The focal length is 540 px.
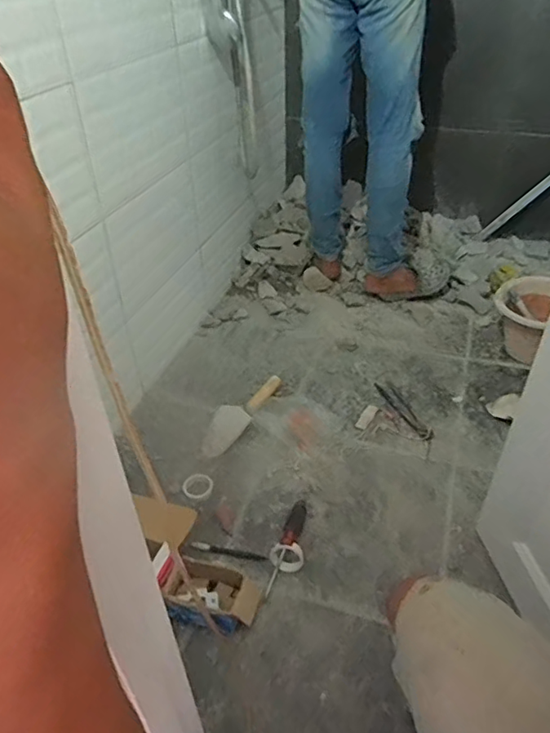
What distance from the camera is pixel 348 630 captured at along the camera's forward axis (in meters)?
0.900

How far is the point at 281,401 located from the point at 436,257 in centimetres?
81.8

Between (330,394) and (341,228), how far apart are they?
773 millimetres

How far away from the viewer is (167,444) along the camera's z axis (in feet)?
4.090

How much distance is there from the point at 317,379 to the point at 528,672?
90.4 centimetres

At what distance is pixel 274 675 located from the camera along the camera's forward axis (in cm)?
82.5

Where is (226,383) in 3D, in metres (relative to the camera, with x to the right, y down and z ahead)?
(-0.126, 0.043, 1.408)

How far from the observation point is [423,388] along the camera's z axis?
135.7 centimetres

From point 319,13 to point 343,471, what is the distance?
3.553 feet

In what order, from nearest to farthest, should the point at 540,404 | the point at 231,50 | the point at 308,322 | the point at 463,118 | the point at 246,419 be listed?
the point at 540,404 → the point at 246,419 → the point at 231,50 → the point at 308,322 → the point at 463,118

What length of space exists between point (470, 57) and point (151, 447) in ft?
4.897

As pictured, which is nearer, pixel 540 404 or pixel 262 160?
pixel 540 404

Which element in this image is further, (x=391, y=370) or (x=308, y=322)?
(x=308, y=322)

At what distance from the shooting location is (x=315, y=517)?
3.504 feet

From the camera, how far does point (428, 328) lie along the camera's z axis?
157.5 cm

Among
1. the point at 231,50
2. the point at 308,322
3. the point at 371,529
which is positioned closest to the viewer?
the point at 371,529

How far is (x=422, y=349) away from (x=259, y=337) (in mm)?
467

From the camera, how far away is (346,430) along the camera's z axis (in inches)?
49.72

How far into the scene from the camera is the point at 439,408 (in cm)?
130.0

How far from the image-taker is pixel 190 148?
1.408 metres

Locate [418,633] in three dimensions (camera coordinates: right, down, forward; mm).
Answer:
(168, 312, 638)

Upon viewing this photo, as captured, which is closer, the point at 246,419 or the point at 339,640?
the point at 339,640

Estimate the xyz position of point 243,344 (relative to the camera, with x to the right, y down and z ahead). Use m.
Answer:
(-0.089, -0.061, 1.546)
